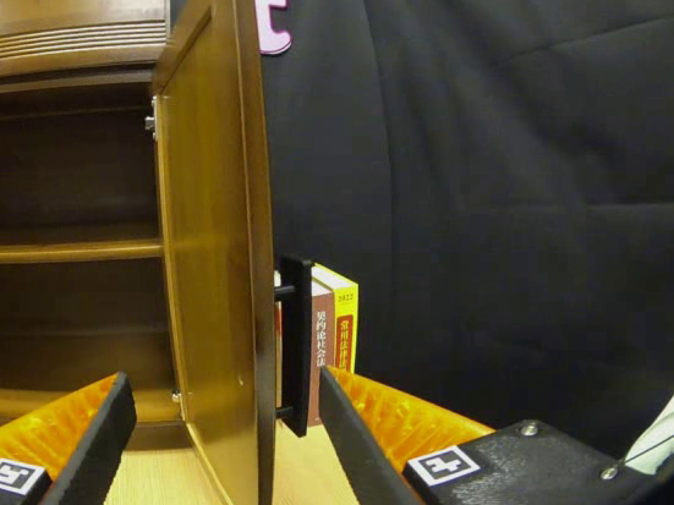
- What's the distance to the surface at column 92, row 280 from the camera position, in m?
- Roughly 0.669 meters from the viewpoint.
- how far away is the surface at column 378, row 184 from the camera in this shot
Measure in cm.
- Somewhere near 112.1 centimeters.
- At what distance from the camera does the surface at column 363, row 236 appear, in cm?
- Around 113.1 centimeters.
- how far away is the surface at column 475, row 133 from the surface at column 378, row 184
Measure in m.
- I get 0.329 meters.
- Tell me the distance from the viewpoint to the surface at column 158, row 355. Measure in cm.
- 63.4 centimeters, roughly.
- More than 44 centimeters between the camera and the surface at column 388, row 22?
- Yes
